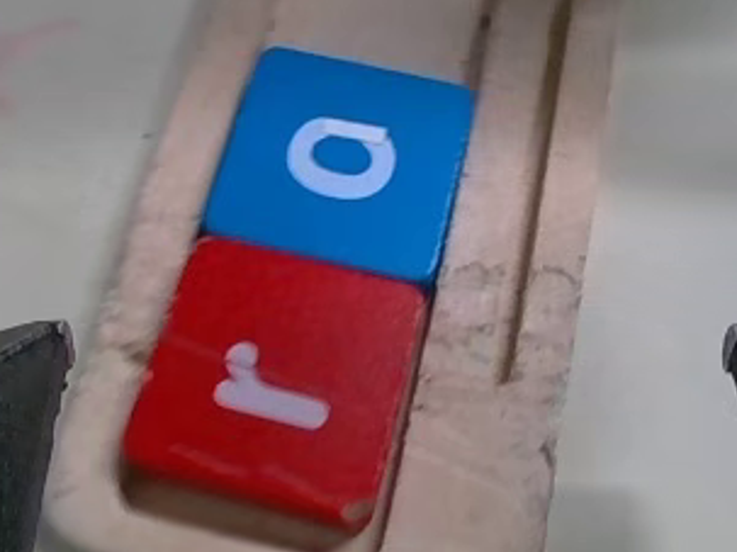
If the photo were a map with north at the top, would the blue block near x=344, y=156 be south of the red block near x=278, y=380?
no
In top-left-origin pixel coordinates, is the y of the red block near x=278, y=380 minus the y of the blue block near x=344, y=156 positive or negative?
positive
